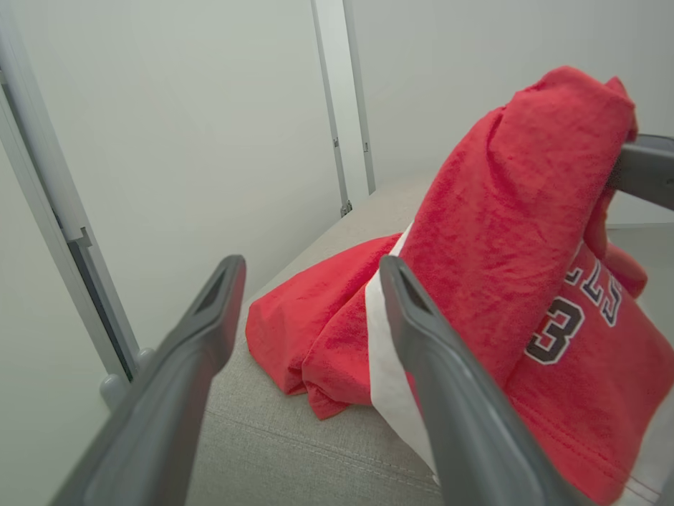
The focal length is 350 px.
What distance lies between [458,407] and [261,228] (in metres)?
0.98

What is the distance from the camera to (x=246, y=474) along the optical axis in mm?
342

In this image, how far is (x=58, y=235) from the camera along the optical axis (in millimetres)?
532

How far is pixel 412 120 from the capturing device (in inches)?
51.49

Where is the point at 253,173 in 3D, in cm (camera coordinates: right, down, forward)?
(-23.4, -22.5, 97.1)

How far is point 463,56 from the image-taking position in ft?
3.71

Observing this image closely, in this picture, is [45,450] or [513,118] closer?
[513,118]

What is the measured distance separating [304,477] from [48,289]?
0.49 metres

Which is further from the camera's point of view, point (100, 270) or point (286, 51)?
point (286, 51)

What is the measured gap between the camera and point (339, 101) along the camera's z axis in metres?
1.39

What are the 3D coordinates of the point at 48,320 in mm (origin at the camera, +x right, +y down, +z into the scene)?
(-449, 105, 520)

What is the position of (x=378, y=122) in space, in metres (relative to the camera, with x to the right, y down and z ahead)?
(0.168, -0.519, 1.376)

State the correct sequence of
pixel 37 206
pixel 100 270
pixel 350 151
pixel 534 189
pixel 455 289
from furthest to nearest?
1. pixel 350 151
2. pixel 100 270
3. pixel 37 206
4. pixel 455 289
5. pixel 534 189

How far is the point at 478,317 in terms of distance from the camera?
0.17 meters

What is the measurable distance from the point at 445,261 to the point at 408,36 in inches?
49.99

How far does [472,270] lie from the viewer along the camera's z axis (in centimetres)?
16.9

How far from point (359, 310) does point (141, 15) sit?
720 millimetres

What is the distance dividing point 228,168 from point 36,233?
1.504ft

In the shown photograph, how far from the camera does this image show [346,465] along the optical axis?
0.30m

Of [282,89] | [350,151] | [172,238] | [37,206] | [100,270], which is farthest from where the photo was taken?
[350,151]

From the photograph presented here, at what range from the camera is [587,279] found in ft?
0.53

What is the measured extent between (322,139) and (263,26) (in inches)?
17.78

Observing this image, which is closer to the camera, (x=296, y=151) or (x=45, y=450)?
(x=45, y=450)
